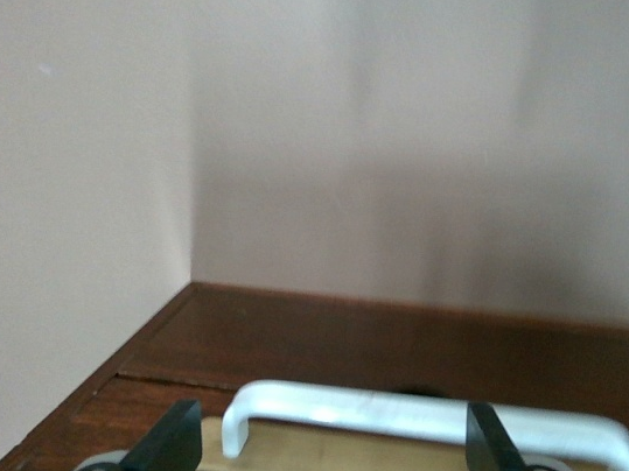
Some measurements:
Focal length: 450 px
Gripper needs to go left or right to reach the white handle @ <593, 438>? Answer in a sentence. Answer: With the gripper as reference, the white handle @ <593, 438> sits to the right.
